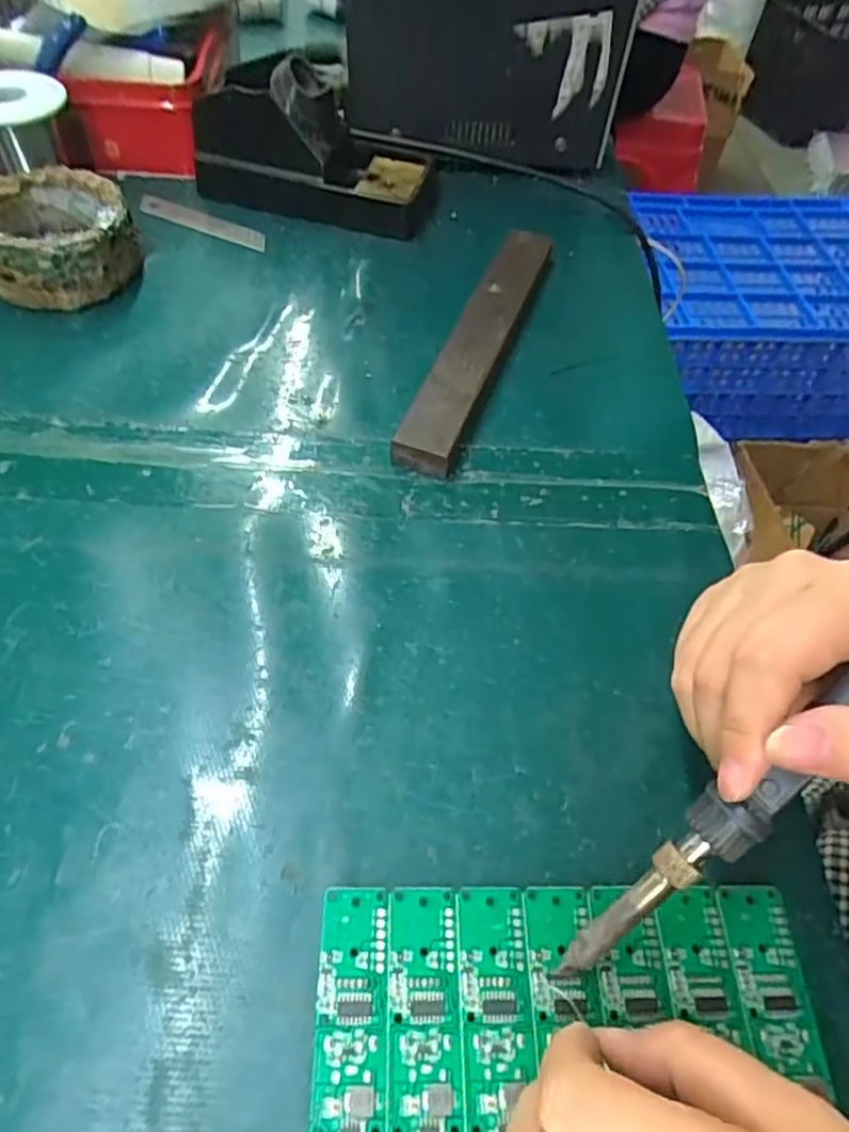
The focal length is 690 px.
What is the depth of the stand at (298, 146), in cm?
45.2
